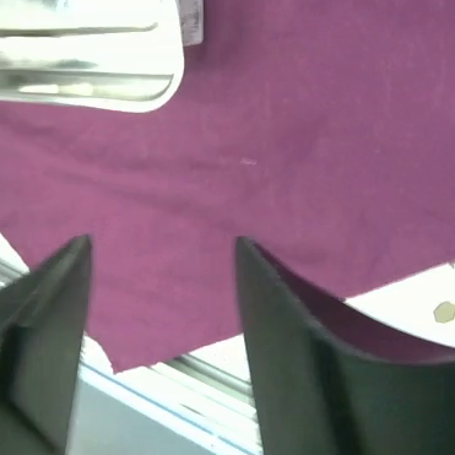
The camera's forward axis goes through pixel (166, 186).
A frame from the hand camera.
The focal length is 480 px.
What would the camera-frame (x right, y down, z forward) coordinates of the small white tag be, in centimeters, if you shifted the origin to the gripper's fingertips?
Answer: [1.4, -11.2, 9.7]
